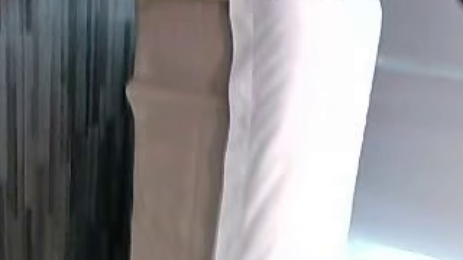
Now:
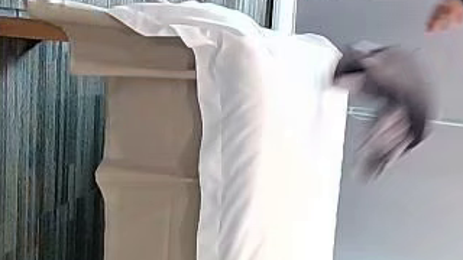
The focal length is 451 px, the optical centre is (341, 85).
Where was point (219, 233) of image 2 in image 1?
[246, 155]
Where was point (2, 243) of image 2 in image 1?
[35, 154]
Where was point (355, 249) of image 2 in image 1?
[372, 192]
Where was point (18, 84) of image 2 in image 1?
out of view
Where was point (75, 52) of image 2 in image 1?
out of view
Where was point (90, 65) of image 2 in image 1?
out of view
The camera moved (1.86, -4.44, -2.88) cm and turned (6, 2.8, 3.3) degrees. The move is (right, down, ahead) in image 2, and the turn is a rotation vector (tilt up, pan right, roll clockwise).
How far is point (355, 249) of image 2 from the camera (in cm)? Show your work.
Match in image 1: (372, 192)
Lens distortion: small
With the camera's turn undone = (372, 192) rotated by (-6, -2.8, -3.3) degrees = (358, 242)
Disparity in y = 242 − 249 = -7 px, too small to triangulate
Depth ≈ 238.2 cm
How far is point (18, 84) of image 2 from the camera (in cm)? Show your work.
Match in image 1: out of view, so can't triangulate
Depth ≈ 95.6 cm
